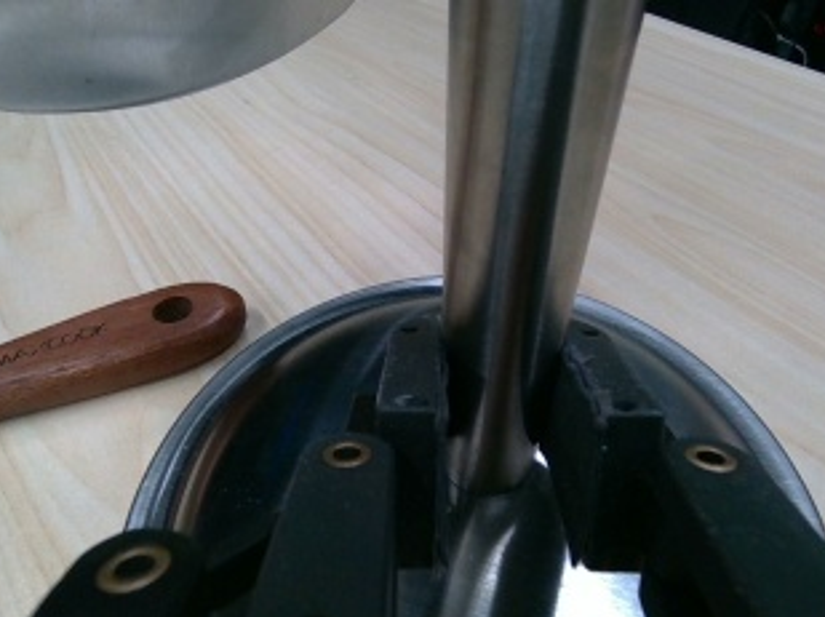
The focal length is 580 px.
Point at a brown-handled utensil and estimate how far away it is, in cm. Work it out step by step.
Position in the image: (129, 343)
Edge pixels: (43, 330), (65, 401)
Size in pixels = √((65 - 43)² + (401 - 330)²) = 74 px
Actual size ≈ 1.9 cm
Distance = focal length × actual size / size in pixels = 580 × 1.9 / 74 = 14.9 cm
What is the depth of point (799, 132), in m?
0.26
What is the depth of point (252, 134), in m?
0.24
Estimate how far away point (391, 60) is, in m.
0.30
